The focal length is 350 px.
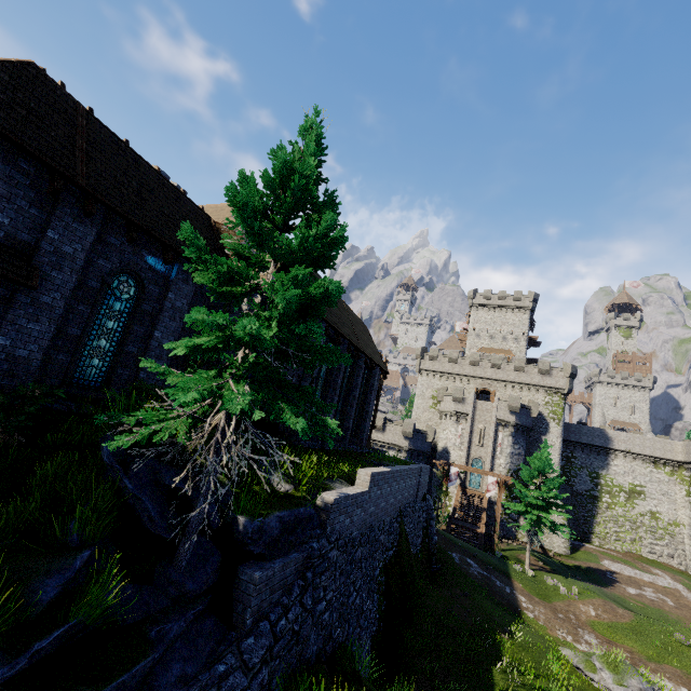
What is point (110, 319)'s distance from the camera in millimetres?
10969

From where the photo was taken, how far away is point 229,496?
773 cm

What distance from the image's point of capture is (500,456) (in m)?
43.9

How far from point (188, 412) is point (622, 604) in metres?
38.7

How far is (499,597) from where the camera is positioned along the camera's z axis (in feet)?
73.5

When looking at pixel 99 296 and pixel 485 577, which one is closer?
pixel 99 296

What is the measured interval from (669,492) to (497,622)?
4495cm

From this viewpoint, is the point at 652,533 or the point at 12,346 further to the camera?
the point at 652,533

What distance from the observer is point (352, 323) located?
22.4m

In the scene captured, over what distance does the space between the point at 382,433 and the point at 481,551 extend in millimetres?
18772

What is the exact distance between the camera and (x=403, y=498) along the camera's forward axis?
1762cm

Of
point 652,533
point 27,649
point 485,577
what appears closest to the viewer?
point 27,649

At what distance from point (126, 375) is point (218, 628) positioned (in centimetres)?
845

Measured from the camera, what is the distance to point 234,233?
53.6 feet

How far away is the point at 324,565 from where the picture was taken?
891 cm

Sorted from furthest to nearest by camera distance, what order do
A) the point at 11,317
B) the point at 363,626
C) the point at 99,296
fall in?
the point at 363,626 > the point at 99,296 > the point at 11,317

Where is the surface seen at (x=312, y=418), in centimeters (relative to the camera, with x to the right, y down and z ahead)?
(-59, 132, 624)

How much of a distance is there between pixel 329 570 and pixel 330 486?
2676 millimetres

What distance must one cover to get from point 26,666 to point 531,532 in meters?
36.0

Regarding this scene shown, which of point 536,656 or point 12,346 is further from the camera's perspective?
point 536,656

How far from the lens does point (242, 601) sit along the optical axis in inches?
259

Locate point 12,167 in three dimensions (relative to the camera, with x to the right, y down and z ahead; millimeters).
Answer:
(-8149, -4345, 8453)

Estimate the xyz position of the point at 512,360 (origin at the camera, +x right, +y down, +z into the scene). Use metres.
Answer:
(28.91, 2.53, 59.88)
